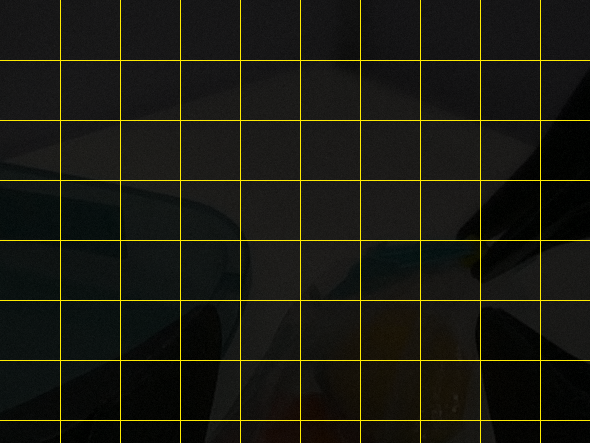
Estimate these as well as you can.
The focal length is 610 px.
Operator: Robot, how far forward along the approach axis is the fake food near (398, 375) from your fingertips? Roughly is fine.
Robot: About 15 mm.
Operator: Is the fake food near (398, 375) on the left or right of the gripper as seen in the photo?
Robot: Right.
